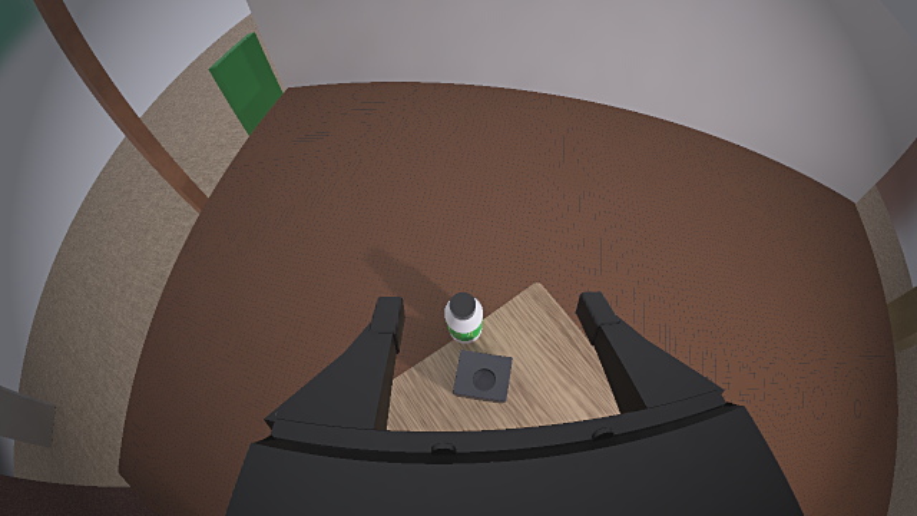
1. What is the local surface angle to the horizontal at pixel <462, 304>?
0°.
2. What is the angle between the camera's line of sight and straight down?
27°.
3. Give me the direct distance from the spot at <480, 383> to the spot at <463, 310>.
3.6 inches.
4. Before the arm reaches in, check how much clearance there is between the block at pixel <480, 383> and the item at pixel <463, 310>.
0.9 inches.
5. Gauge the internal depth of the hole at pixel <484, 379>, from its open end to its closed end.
0.5 inches.
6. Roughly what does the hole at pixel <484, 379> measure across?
1.0 inches.
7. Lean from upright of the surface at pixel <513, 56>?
0°.
